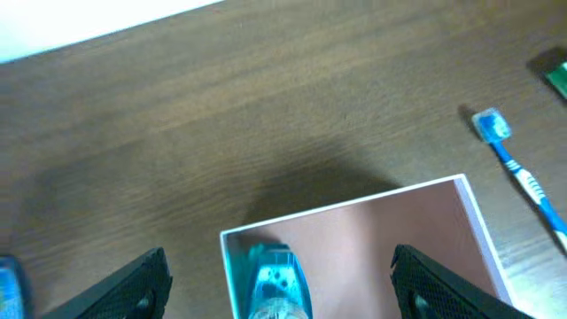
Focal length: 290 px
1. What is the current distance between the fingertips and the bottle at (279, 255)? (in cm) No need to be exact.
Distance is 8 centimeters.
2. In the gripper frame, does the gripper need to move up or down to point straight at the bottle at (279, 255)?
Shift down.
